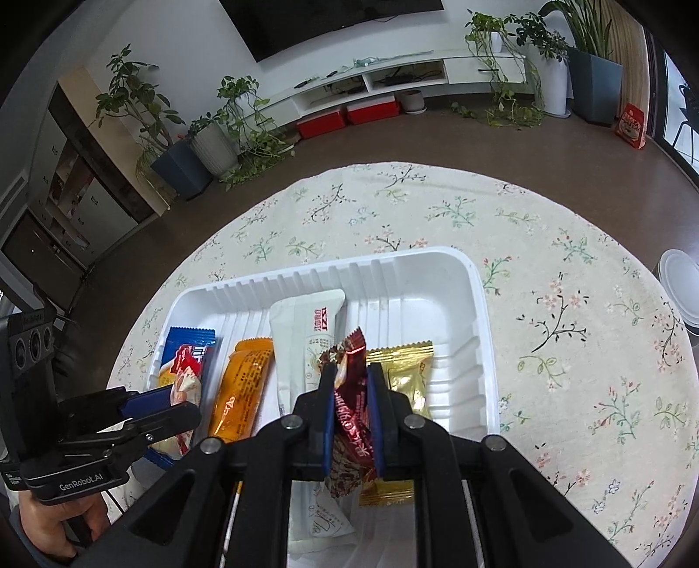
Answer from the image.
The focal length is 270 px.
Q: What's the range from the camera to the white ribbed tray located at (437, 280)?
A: 171 mm
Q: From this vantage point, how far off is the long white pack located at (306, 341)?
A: 152 mm
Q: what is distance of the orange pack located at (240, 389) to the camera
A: 169 mm
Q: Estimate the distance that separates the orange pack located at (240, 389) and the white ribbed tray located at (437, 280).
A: 154 mm
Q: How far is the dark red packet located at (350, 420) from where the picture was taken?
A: 100 mm
